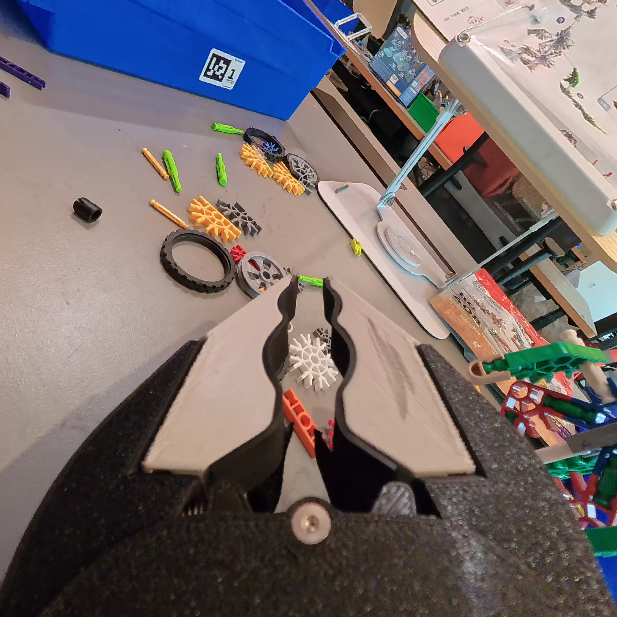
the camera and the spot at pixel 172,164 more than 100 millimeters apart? yes
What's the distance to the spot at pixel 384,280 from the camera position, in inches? About 14 inches.
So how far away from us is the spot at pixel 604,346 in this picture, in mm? About 4312 millimeters from the camera.
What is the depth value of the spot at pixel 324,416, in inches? Looks like 8 inches.
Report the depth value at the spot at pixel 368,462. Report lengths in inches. That's 3 inches.
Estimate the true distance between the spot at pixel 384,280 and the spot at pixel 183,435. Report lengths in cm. Best guess: 30 centimeters.
